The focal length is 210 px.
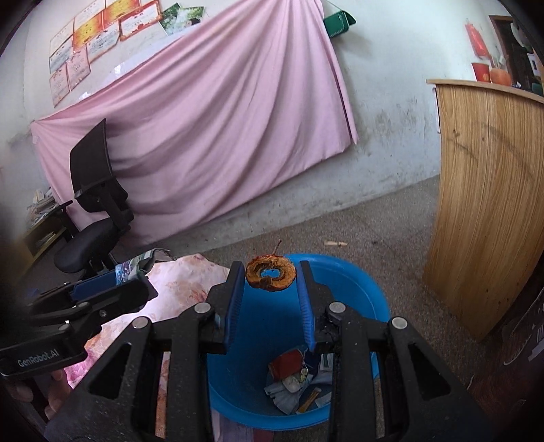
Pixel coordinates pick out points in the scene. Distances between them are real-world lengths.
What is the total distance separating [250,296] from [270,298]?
37 millimetres

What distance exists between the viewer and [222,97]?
84.2cm

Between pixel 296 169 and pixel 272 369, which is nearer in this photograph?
pixel 272 369

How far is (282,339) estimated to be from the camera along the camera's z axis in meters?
0.39

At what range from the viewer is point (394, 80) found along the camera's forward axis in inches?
35.31

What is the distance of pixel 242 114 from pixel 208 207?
49.6 centimetres

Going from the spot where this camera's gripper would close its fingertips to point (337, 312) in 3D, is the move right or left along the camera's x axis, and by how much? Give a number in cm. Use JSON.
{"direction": "right", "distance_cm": 2.7}

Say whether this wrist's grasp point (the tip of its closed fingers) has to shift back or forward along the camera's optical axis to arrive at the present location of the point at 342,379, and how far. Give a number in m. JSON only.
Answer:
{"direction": "back", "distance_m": 0.085}

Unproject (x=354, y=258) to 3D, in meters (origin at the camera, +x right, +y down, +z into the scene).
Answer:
(0.388, 0.191, 0.868)

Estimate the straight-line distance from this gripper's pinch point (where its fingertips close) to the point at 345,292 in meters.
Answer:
0.20

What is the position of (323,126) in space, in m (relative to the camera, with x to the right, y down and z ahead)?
(0.274, -0.443, 0.939)

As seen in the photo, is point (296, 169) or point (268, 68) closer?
point (268, 68)

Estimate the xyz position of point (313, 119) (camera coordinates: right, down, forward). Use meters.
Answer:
(0.224, -0.472, 0.928)

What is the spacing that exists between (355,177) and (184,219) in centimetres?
100.3

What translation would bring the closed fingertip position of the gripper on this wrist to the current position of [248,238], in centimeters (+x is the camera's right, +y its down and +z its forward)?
(-12.1, 9.8, 112.1)

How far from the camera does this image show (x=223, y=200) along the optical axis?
40.89 inches

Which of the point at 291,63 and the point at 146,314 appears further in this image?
the point at 291,63

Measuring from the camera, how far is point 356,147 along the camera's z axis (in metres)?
1.07

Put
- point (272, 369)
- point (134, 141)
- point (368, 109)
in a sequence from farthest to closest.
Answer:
point (368, 109) → point (134, 141) → point (272, 369)

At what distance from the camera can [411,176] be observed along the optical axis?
119.9 cm

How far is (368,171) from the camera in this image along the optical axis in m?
1.15

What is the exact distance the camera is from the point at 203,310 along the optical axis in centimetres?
7.6

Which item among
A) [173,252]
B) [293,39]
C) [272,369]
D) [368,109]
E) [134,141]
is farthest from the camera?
[173,252]

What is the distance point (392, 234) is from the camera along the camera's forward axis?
91.0cm

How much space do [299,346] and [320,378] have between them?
0.10 metres

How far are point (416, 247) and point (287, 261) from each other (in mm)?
950

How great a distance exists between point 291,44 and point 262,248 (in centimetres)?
108.0
